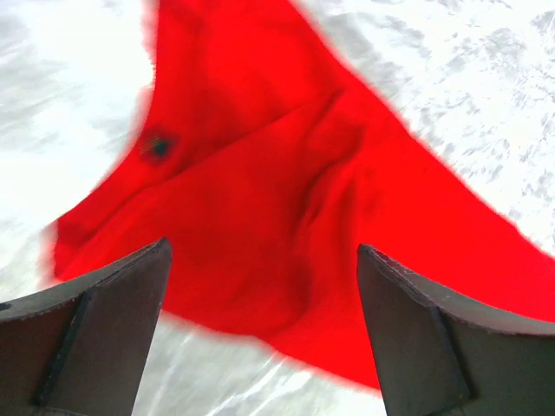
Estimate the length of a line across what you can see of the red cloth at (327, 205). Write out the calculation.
Physical size ≈ 21.5 cm
Edge pixels: (278, 350), (368, 89)
Apparent size = √((368 - 278)² + (350 - 89)²) = 276 px
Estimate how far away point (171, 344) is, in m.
0.258
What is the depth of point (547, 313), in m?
0.367
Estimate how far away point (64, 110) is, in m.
0.200
